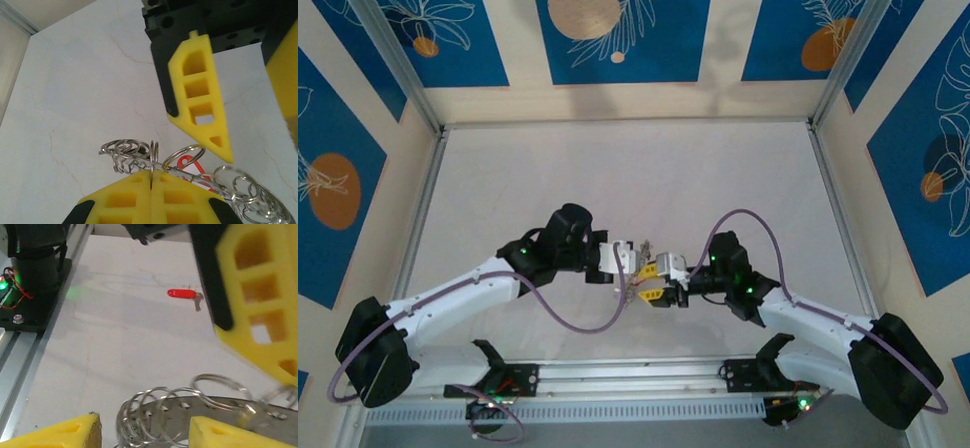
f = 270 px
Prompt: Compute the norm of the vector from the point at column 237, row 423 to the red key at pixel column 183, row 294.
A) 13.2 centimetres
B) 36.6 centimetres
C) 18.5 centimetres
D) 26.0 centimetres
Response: B)

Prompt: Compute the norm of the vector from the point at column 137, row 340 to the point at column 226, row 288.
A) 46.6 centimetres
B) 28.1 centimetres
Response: B)

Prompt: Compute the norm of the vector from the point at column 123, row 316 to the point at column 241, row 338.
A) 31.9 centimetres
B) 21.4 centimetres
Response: A)

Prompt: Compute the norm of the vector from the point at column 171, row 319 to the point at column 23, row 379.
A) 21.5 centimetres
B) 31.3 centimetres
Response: A)

